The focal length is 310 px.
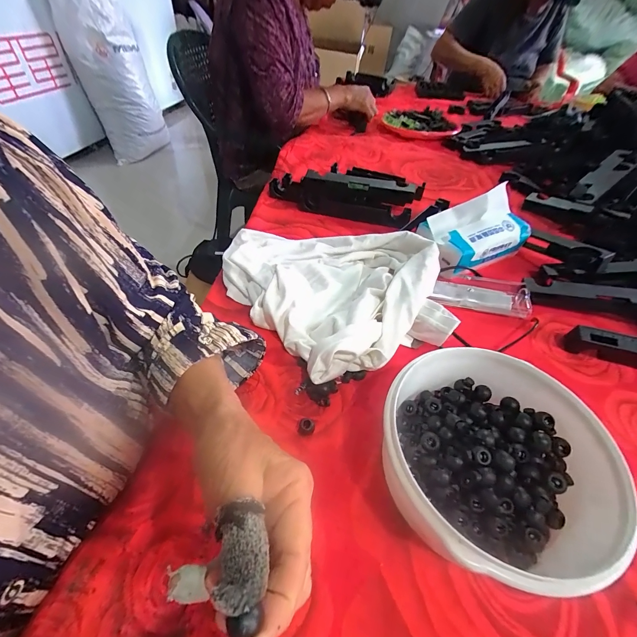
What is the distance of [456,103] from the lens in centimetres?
103.7

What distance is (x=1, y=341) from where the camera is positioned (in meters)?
0.166

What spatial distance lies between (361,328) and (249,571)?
22.4 cm

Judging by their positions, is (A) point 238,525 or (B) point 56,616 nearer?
(A) point 238,525

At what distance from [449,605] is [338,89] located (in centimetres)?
98.7

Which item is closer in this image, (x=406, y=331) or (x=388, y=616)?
(x=388, y=616)

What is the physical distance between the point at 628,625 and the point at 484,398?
16.4 centimetres

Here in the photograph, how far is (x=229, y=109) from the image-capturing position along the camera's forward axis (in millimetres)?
799

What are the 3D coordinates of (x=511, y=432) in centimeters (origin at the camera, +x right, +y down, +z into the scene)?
(16.2, 9.5, 25.9)

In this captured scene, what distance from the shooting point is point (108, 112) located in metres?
1.493

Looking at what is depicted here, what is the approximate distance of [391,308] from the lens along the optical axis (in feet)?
1.169

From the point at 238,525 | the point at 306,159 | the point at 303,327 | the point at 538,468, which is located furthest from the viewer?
the point at 306,159

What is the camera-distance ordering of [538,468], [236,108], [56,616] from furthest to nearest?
[236,108] → [538,468] → [56,616]

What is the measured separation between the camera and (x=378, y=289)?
1.234 ft

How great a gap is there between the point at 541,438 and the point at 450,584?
129 millimetres

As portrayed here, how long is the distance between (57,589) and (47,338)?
0.532ft

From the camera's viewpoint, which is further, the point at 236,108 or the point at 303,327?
the point at 236,108

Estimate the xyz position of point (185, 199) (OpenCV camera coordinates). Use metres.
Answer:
(-0.868, -0.772, 2.015)

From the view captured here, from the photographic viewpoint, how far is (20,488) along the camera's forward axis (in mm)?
173

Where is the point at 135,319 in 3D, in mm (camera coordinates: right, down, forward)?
(-155, 1, 262)

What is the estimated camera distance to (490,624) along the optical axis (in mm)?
208

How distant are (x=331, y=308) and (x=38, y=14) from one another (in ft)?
6.204

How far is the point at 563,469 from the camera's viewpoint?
9.80 inches
